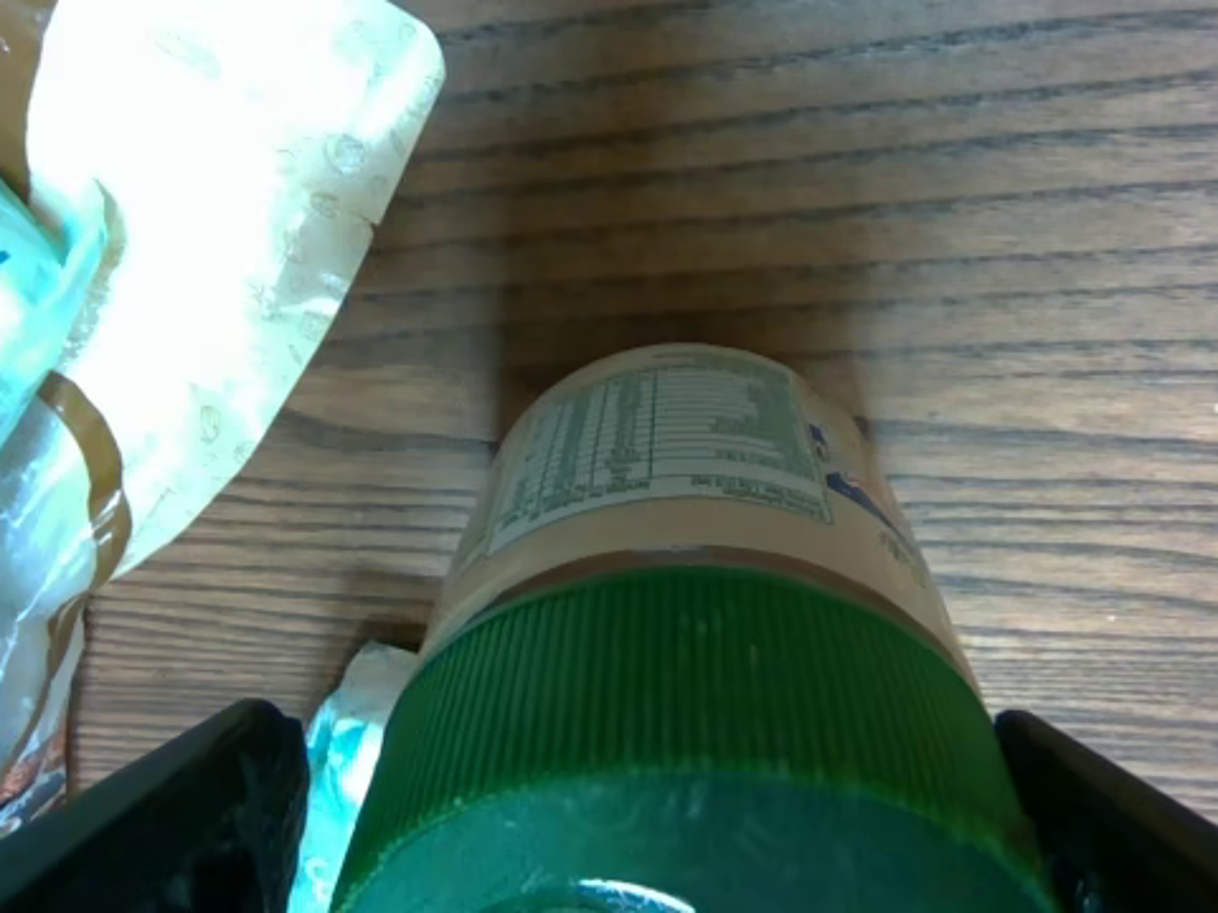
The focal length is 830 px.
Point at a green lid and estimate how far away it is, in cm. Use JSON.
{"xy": [686, 739], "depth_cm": 6.1}
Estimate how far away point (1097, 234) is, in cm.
11.9
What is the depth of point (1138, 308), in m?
0.124
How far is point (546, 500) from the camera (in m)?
0.093
